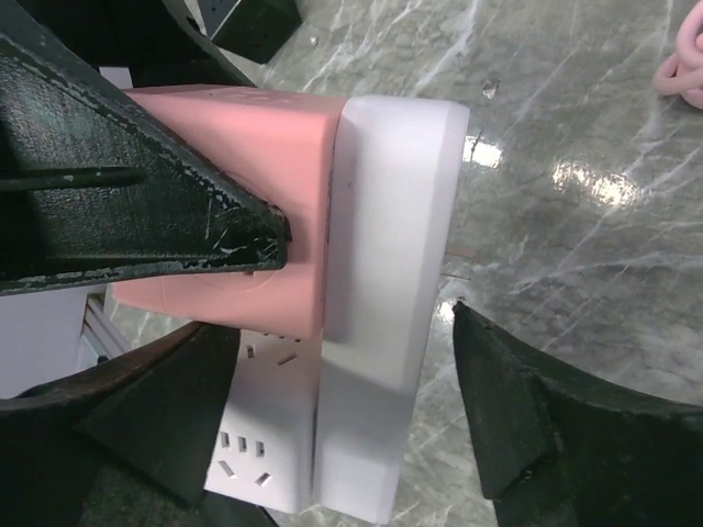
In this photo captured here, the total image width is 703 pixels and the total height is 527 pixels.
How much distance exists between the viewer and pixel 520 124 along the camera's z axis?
10.26 inches

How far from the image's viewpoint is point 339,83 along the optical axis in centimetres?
35.1

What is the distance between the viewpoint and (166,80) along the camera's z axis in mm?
153

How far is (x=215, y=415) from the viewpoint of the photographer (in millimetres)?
124

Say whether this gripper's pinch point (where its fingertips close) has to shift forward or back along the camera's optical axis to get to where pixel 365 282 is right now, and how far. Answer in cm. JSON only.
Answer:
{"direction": "back", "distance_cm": 3.7}

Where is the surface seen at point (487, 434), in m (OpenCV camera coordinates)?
(0.031, 0.043, 0.106)

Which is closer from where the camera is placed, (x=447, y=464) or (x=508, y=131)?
(x=508, y=131)

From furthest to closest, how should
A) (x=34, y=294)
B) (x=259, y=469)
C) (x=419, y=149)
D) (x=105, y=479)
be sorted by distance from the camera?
(x=34, y=294) > (x=259, y=469) > (x=419, y=149) > (x=105, y=479)

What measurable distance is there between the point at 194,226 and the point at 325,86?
0.299m

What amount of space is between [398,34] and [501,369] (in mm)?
291

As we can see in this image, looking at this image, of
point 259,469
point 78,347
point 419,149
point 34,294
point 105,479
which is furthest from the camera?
point 78,347

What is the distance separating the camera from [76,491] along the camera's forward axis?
67mm

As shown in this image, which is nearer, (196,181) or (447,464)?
(196,181)

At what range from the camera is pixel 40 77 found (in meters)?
0.084

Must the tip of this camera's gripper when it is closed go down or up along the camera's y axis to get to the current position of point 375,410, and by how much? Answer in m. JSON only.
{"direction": "down", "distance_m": 0.026}

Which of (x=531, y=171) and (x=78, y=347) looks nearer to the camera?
(x=531, y=171)

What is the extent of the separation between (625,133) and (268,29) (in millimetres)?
294

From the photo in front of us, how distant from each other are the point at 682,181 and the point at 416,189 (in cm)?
18.5

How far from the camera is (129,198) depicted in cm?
9.5

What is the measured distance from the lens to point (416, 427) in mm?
310

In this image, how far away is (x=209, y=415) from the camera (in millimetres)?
119

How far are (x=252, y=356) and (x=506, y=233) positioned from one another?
0.184 metres

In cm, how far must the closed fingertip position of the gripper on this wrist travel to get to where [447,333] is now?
16.0

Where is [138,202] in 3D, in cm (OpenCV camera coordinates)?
(-4.9, -1.3, 9.5)

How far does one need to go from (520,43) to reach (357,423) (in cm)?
24.3

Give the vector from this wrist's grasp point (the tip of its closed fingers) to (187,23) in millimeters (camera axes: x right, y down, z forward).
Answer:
(-56, -103, 2)

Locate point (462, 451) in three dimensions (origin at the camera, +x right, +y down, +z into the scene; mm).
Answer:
(69, 127, 287)
